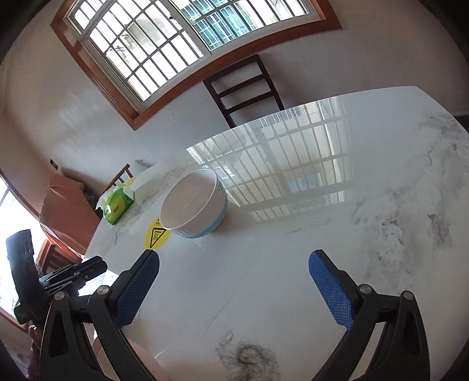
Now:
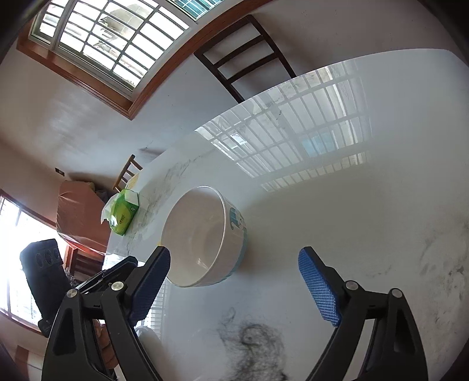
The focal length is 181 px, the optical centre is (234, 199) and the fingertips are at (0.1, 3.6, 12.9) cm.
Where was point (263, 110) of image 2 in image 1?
[254, 143]
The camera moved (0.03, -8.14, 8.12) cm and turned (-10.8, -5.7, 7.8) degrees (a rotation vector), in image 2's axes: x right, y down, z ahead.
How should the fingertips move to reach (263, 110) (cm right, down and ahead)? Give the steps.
In image 1: (254, 143)
Lens distortion: too large to triangulate
Depth by eye ≈ 29.5 cm
Right of the camera ≈ 5.3 cm
Down from the camera ≈ -15.9 cm
Offset = (right, down, depth) - fingertips = (5.3, -15.9, 29.5) - (0.1, 3.6, 12.9) = (5.2, -19.5, 16.6) cm
Between the fingers? no
